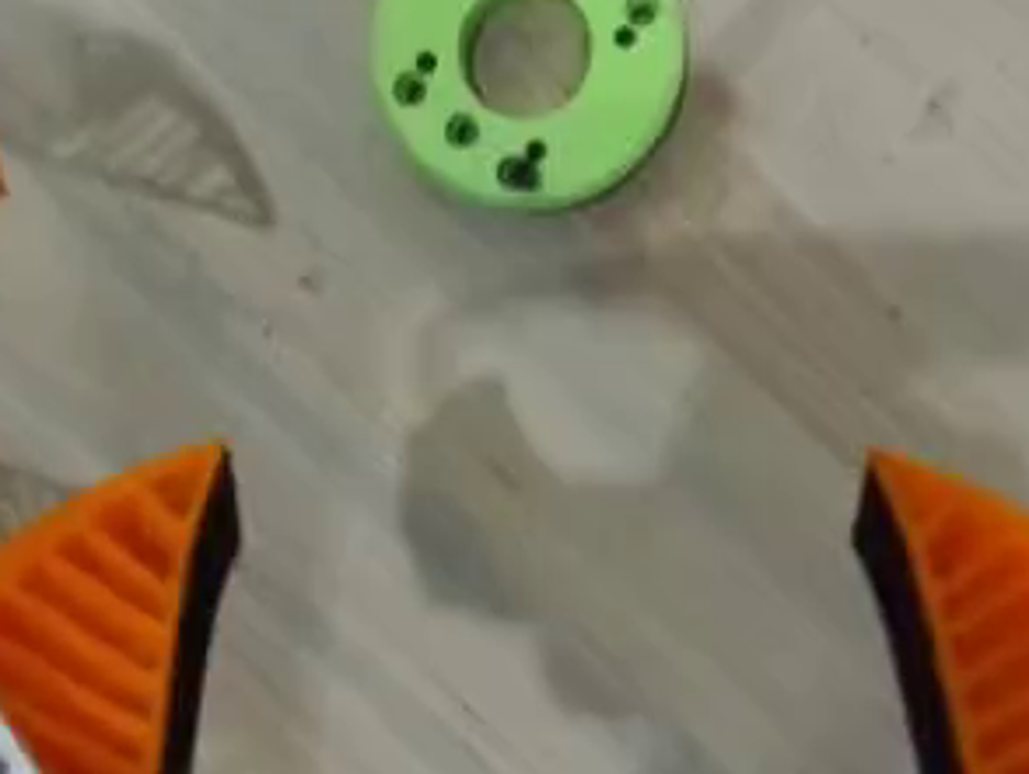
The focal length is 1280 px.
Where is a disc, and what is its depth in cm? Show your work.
Position in the image: (530, 43)
Edges: (376, 49), (684, 49)
Span in pixels = 684 - 376 = 308 px
Actual span ~ 8.7 cm
Depth = focal length * actual span / span in pixels = 1280 * 8.7 / 308 = 36.2 cm
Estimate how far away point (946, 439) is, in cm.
38.6
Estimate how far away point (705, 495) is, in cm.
39.6
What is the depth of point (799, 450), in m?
0.391
